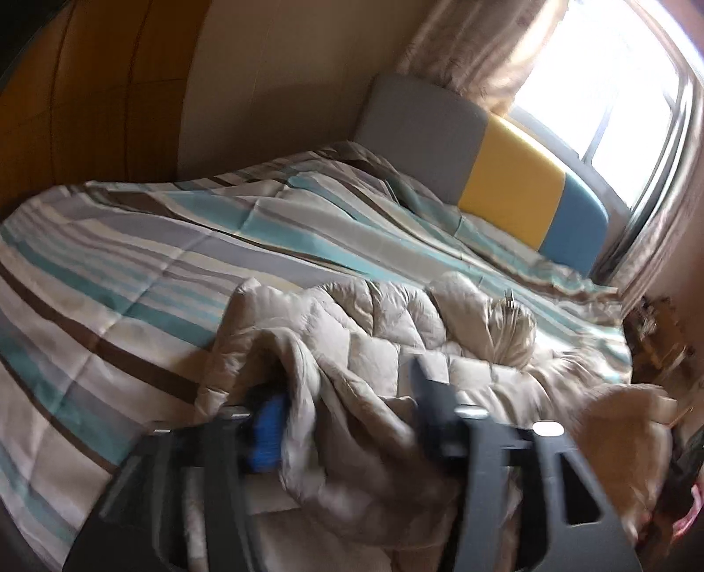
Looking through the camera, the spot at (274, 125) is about ninety-six centimetres away.
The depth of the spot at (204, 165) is one hundred thirteen centimetres.
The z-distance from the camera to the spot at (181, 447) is six centimetres.
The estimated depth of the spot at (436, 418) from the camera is eight centimetres.
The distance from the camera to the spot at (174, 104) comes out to eighty-four centimetres.
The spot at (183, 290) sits twenty-two centimetres from the camera.
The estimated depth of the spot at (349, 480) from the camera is eight centimetres.
